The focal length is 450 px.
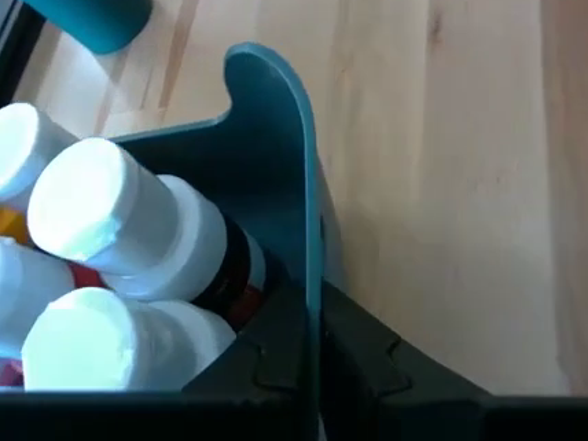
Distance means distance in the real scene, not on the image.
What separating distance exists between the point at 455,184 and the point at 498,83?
47 millimetres

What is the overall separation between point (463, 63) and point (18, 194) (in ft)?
0.563

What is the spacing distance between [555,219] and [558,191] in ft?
0.034

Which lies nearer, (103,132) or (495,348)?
(495,348)

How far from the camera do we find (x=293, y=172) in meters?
0.160

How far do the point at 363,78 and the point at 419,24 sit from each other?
1.40 inches

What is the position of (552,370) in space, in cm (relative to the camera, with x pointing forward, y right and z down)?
(13.6, 7.8, 4.5)

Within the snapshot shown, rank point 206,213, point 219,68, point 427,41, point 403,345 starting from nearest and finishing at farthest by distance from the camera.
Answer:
point 403,345 < point 206,213 < point 427,41 < point 219,68

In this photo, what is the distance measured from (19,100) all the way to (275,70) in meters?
0.263

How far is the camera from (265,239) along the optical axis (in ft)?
0.550

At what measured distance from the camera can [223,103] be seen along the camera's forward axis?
0.229m

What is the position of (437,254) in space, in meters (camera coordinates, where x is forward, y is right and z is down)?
(0.162, 0.051, 0.012)

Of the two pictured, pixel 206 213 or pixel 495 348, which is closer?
pixel 206 213

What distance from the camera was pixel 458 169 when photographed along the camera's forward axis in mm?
172

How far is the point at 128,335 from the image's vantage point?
78 millimetres

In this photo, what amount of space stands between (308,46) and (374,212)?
0.099m

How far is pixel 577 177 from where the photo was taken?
0.511ft

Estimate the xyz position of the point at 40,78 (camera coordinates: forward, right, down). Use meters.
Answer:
(0.299, -0.175, -0.098)

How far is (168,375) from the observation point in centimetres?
8.4

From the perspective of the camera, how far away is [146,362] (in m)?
0.079

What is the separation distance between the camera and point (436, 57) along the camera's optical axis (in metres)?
0.195

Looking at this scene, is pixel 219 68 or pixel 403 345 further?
pixel 219 68

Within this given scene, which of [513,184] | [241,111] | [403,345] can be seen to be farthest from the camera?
[513,184]
